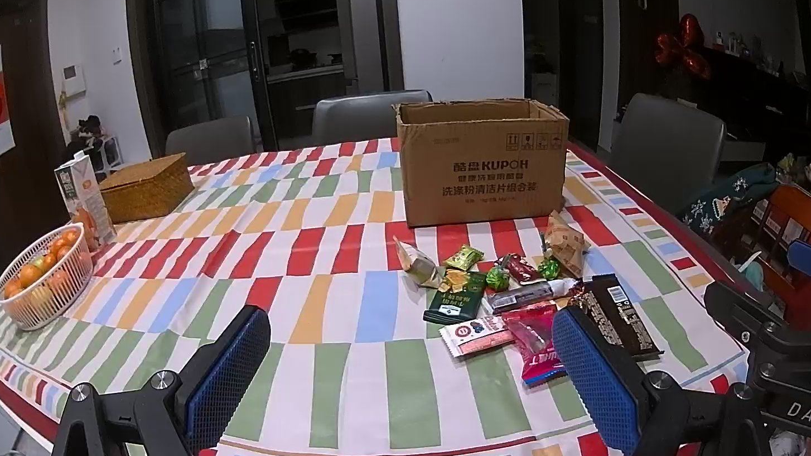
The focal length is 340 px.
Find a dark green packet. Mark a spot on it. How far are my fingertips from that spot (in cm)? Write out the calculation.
Where the fingertips would meet: at (410, 300), depth ≈ 13.1 cm
Dark green packet: at (450, 308), depth ≈ 32.4 cm
Forward = object depth − fingertip depth = 32.4 − 13.1 = 19.3 cm
Right of the fingertips ≈ 3.9 cm
Down from the fingertips ≈ 6.0 cm
Total distance = √(forward² + right² + down²) = √(19.3² + 3.9² + 6.0²) = 20.6 cm
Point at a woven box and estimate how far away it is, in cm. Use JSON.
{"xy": [150, 190], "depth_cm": 56.6}
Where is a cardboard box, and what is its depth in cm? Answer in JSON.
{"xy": [459, 152], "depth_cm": 43.0}
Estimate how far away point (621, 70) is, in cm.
214.1
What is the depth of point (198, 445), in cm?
5.6
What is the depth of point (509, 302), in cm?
32.1
